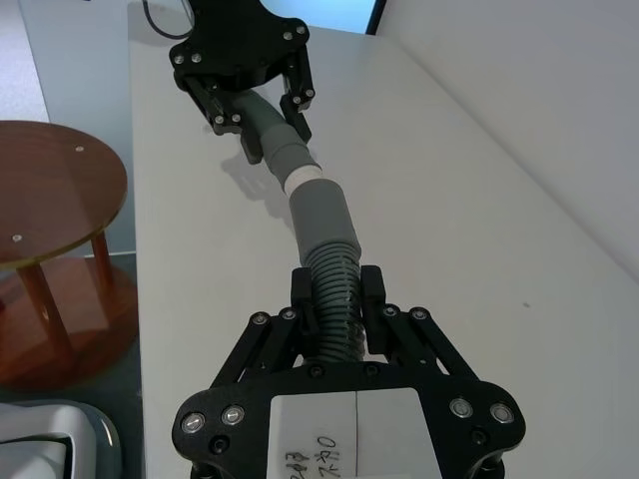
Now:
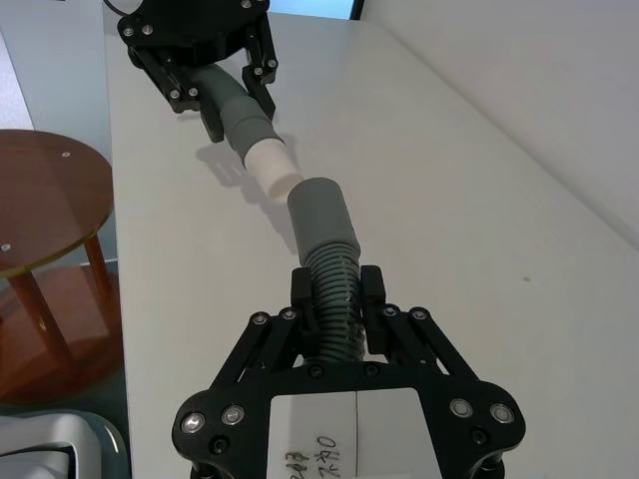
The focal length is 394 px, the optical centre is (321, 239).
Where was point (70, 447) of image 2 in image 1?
[68, 438]
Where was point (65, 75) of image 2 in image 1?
[83, 71]
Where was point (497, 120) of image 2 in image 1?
[507, 143]
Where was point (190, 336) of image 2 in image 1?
[203, 343]
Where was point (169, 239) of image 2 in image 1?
[185, 245]
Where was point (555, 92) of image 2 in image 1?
[565, 120]
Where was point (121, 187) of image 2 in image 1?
[140, 191]
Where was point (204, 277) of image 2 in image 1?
[218, 286]
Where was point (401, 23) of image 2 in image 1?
[417, 40]
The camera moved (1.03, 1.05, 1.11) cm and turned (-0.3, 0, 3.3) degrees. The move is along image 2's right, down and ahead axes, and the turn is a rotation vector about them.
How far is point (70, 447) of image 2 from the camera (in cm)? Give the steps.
Match in image 1: (68, 438)
Lens distortion: small
With the camera's turn undone = (68, 438) rotated by (0.3, 0, -3.3) degrees = (80, 450)
Parallax in x = 80 - 70 = 10 px
Pixels from centre = 80 - 321 = -241 px
Depth = (focal length · move right - pixels from centre · move ahead) / parallax = (394 · 1.03 - (-241) · 1.11) / 10 = (405.82 - (-267.51)) / 10 = 673.33 / 10 = 67.3 cm
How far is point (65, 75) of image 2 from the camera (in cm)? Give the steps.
Match in image 1: (83, 71)
Lens distortion: small
With the camera's turn undone = (83, 71) rotated by (0.3, 0, -3.3) degrees = (73, 83)
Parallax in x = 73 - 65 = 8 px, too small to triangulate
Depth by eye ≈ 76.6 cm
